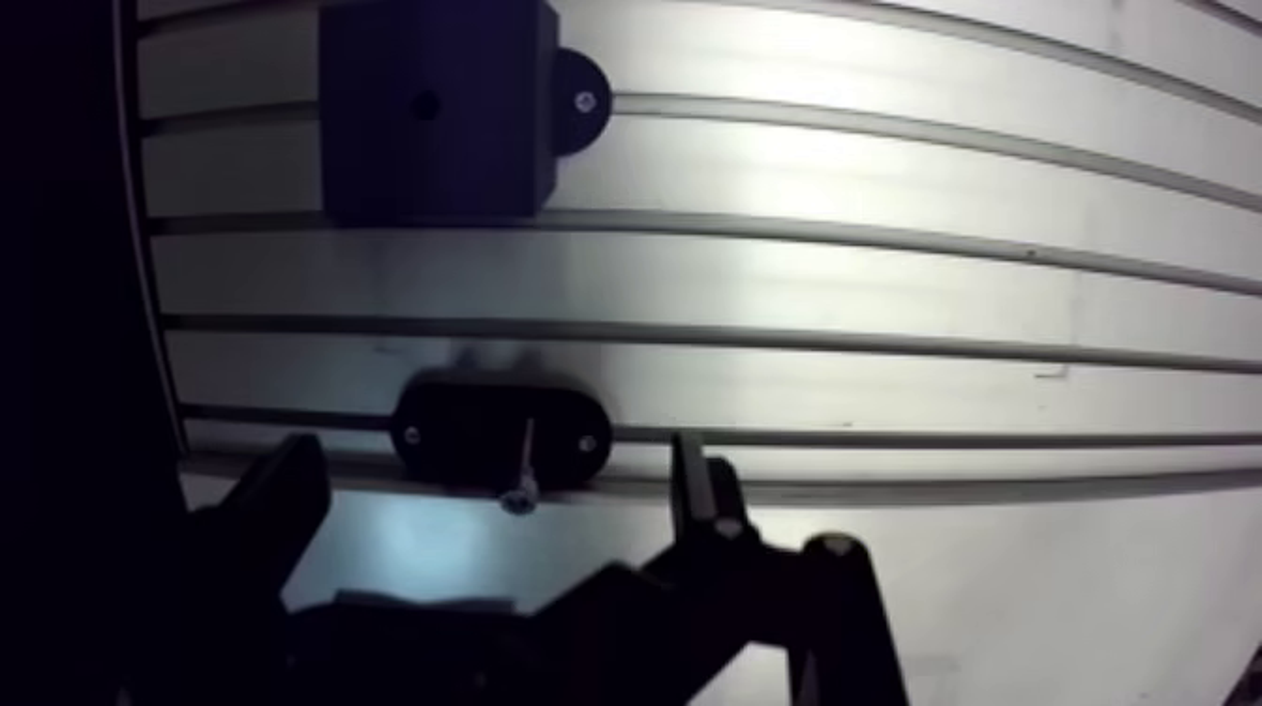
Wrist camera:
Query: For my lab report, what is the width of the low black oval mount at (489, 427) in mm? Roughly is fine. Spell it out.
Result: Fifty-six millimetres.
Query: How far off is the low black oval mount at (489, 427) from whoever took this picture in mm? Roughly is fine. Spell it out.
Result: Three hundred twenty-four millimetres.
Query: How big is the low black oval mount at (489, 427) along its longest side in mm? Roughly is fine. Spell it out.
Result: One hundred four millimetres.
